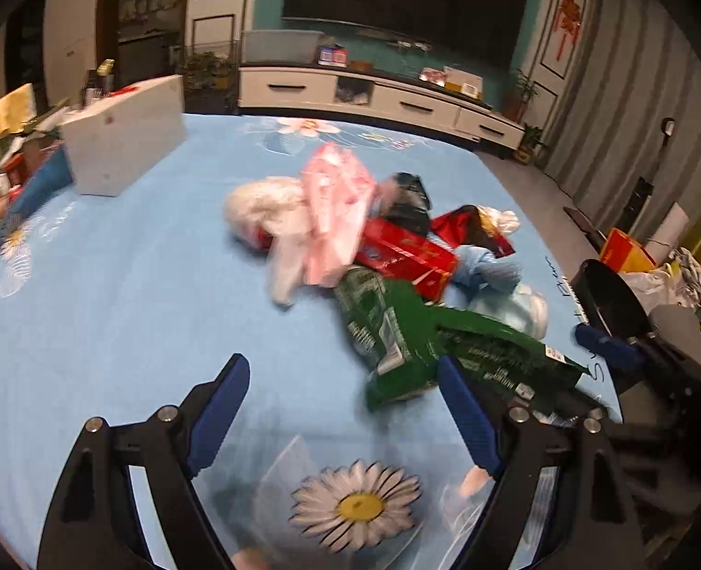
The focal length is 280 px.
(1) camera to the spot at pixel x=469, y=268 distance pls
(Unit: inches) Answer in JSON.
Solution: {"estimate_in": 9}
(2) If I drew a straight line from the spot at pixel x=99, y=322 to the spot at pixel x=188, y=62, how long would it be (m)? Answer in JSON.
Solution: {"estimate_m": 1.94}
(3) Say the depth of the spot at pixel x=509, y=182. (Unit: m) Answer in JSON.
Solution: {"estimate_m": 1.58}
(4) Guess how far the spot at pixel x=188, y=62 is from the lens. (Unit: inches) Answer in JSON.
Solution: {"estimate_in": 46}
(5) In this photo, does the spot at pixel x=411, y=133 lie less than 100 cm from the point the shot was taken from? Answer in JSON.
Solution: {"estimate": false}
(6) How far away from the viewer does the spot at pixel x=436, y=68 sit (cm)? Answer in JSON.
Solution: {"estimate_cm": 153}
